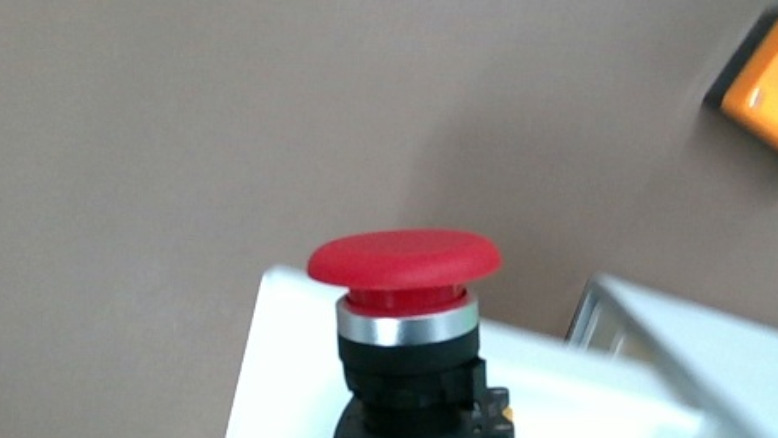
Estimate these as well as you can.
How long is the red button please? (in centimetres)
around 3.7 cm

